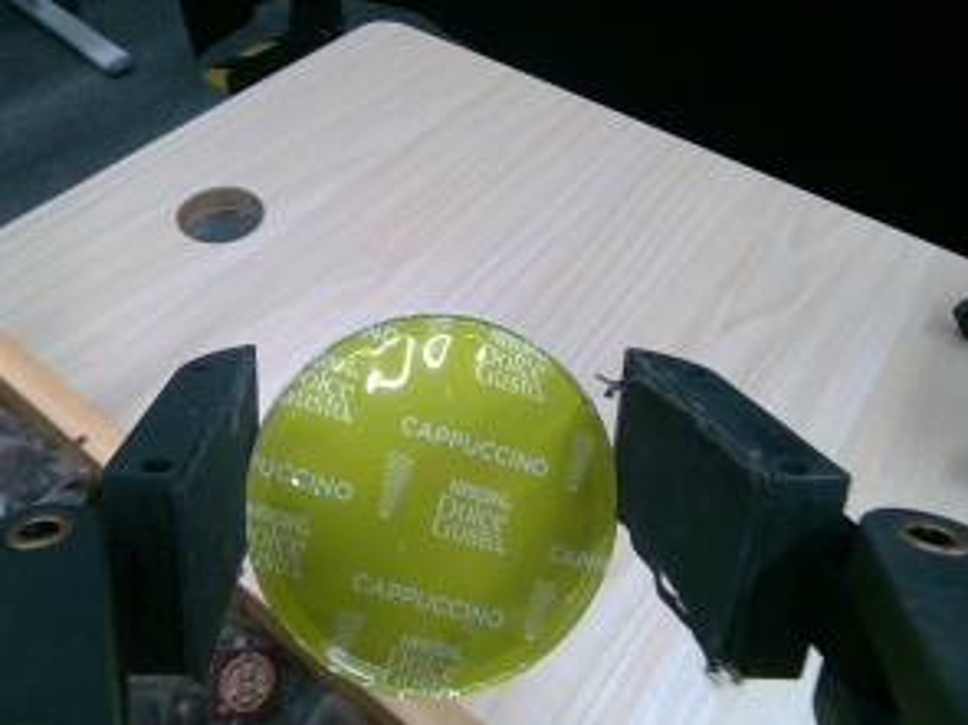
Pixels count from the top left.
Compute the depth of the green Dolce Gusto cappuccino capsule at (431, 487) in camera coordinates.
3.4 in
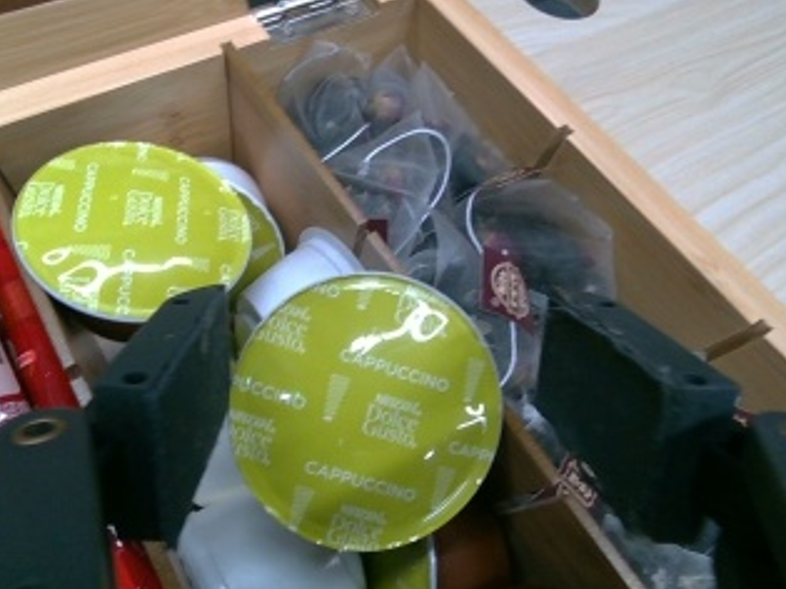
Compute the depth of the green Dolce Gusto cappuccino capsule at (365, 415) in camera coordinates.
4.0 in
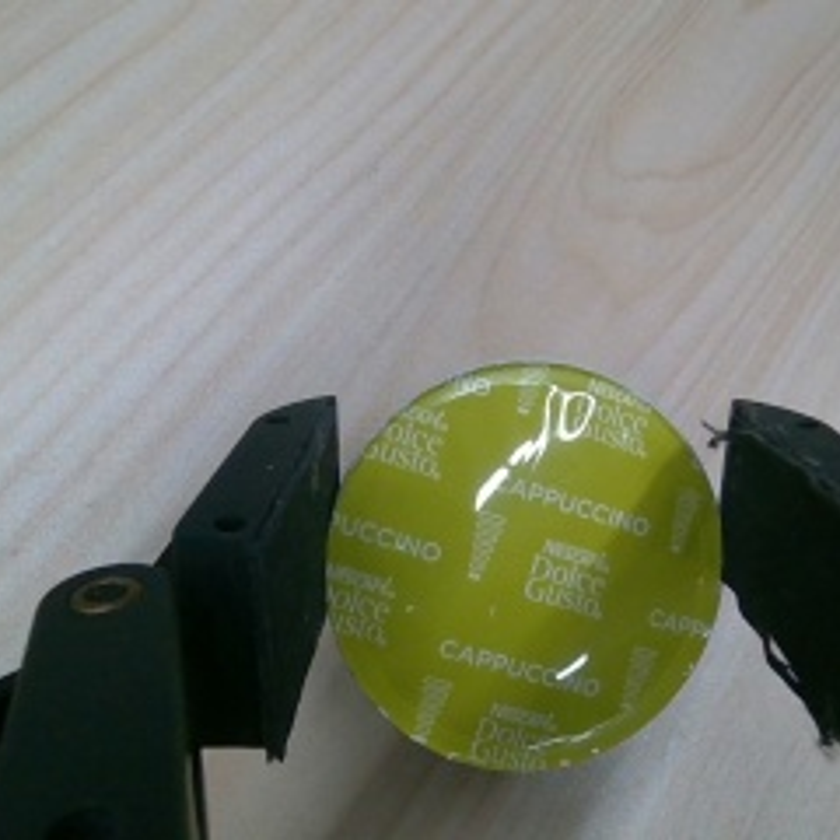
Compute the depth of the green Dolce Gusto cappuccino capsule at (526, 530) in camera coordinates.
3.4 in
